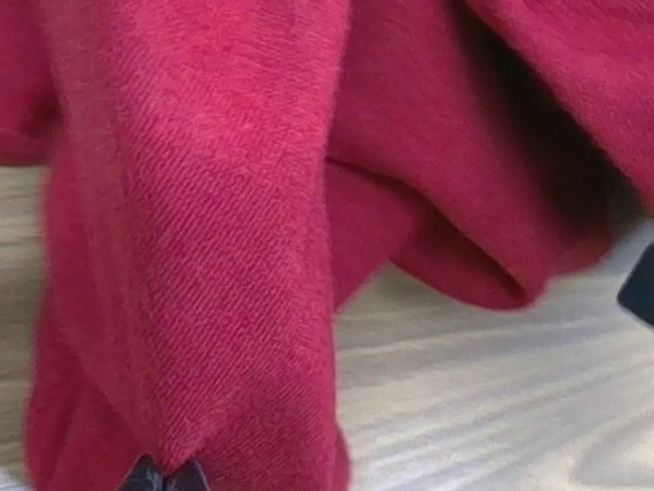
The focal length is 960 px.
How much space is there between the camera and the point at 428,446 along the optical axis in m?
0.239

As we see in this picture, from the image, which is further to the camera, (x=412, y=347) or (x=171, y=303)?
(x=412, y=347)

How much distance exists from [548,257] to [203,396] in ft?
0.370

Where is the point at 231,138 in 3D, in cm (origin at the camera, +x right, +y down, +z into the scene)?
(-1.5, -1.6, 14.5)

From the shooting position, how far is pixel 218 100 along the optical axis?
147 millimetres

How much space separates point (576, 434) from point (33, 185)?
0.529 ft

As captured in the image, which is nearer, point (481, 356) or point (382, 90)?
point (382, 90)

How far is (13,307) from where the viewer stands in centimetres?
18.5

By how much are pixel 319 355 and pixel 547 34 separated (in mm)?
89

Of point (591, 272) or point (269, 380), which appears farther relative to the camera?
point (591, 272)

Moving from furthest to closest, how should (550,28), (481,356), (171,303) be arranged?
(481,356) → (550,28) → (171,303)

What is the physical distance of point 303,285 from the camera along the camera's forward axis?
0.490 ft

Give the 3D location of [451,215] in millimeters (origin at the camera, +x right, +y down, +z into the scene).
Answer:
(26, -6, 215)

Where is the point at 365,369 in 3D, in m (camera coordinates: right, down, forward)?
(0.009, 0.030, 0.229)

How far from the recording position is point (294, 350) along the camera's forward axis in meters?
0.146

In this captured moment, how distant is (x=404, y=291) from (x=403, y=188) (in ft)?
0.097

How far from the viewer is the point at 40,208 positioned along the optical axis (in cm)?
18.3

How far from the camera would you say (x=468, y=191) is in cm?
21.3

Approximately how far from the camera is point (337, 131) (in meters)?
0.207

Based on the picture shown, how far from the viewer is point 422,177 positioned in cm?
21.0

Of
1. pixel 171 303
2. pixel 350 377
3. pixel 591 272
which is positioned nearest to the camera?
pixel 171 303

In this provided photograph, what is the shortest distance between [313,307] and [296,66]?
38mm

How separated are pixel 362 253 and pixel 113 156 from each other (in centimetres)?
8.5
